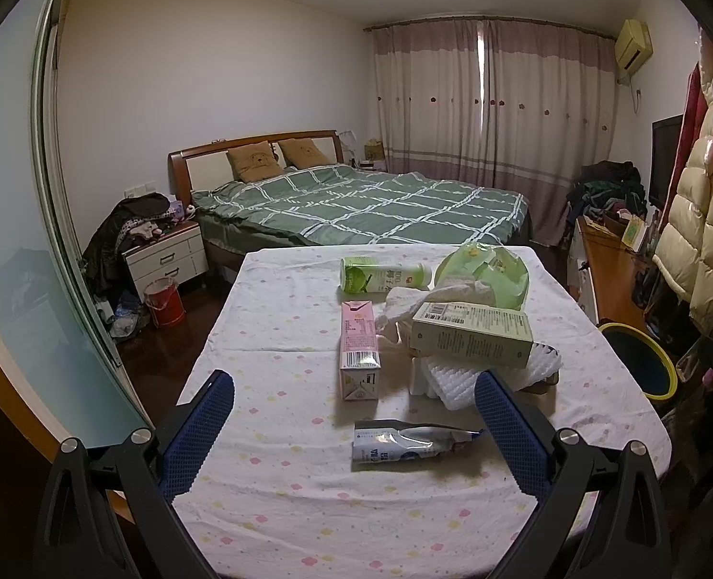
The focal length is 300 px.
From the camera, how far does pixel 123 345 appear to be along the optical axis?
142.6 cm

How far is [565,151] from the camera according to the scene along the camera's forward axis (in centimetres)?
218.2

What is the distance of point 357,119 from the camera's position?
3.24 meters

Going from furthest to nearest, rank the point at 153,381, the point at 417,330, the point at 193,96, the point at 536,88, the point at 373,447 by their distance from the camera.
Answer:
the point at 536,88 → the point at 193,96 → the point at 153,381 → the point at 417,330 → the point at 373,447

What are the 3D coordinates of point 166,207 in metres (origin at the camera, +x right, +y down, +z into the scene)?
(-1.277, -0.560, 1.641)

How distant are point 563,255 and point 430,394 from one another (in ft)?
9.66

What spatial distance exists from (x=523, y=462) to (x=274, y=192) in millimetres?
2245

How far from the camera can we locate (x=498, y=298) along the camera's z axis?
36.3 cm

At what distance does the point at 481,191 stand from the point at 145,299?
2.54 m

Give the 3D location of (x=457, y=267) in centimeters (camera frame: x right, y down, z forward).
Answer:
(14.9, -3.3, 41.7)

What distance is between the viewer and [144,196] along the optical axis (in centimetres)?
155.7

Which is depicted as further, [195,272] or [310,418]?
[195,272]

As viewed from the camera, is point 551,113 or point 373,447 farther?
point 551,113

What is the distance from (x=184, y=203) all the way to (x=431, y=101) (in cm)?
280.2

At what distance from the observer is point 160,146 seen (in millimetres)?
1689

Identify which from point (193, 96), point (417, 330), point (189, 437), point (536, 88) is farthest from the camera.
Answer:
point (536, 88)

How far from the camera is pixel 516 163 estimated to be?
2575 millimetres

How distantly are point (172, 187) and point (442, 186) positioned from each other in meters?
2.15

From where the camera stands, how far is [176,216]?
1.76m

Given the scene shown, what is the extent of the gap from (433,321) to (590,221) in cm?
216.9

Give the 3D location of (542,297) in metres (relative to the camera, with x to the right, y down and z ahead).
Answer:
(0.348, 0.013, 0.472)

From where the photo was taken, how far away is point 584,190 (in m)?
1.78

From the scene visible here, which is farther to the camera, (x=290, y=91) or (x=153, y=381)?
(x=290, y=91)
